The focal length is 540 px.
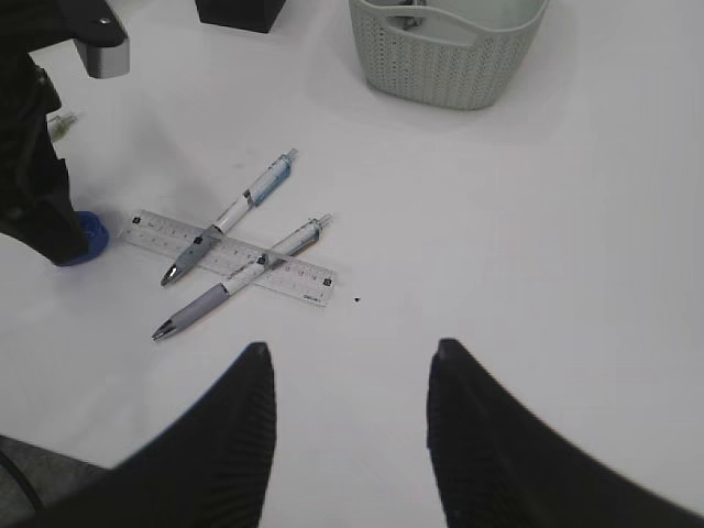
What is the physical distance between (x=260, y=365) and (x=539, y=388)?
28.4cm

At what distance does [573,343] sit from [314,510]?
0.639 ft

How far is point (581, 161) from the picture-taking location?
44.1 centimetres

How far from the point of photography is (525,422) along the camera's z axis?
0.08 meters

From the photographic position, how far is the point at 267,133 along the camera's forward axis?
0.46 m

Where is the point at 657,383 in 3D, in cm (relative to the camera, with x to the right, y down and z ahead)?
(19.2, 8.9, 34.5)

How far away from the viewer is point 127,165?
443mm

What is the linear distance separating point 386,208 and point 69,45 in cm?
35.5

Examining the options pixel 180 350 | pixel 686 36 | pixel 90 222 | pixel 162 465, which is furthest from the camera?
pixel 686 36

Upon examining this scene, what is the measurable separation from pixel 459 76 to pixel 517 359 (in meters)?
0.22

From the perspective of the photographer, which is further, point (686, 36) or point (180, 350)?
point (686, 36)

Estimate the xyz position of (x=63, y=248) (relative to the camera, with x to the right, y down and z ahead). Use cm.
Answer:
(-18.3, 0.3, 34.2)

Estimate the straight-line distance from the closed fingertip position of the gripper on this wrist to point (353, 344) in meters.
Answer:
0.24

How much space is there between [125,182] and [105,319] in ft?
0.39

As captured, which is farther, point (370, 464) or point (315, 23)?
point (315, 23)

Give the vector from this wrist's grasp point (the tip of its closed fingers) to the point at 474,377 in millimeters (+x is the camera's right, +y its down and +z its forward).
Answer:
(23, -1, -23)

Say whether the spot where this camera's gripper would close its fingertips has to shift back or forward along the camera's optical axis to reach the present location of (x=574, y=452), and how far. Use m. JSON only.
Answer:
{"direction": "back", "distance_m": 0.045}

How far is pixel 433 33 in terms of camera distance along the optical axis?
0.41 meters

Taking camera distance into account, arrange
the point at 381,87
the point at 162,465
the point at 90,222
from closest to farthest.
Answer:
1. the point at 162,465
2. the point at 90,222
3. the point at 381,87

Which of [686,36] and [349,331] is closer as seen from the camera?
[349,331]

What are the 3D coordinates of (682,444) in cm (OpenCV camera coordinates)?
(19.6, 12.1, 32.5)

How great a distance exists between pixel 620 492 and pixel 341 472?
277 mm

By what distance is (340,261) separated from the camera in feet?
1.29

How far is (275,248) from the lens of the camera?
391 millimetres

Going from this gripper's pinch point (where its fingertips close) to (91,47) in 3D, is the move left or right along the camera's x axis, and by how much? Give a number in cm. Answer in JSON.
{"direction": "left", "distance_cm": 12.5}

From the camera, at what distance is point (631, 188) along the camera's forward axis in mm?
425

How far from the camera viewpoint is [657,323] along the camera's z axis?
36.6cm
